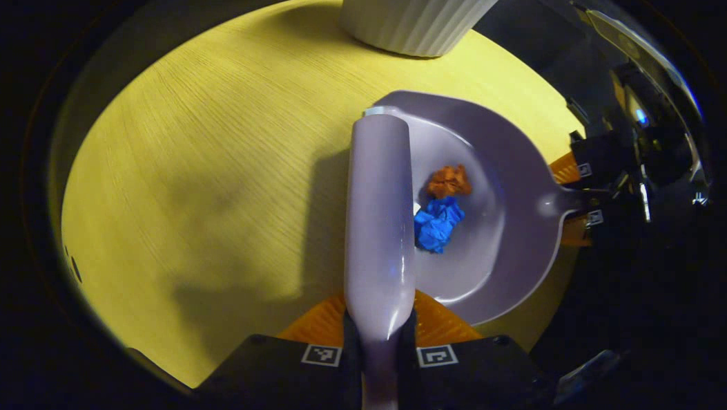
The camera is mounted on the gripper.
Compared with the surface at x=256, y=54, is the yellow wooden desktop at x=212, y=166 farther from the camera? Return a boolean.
false

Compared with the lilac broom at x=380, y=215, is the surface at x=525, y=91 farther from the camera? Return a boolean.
true

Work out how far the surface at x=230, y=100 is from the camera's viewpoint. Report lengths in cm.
Estimated at 15.5 centimetres.

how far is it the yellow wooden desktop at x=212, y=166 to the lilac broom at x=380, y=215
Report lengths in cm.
Estimated: 13.7 centimetres.

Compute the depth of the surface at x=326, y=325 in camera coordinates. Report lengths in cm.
About 9.7 centimetres.

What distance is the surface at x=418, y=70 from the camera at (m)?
Its depth is about 0.193 metres.

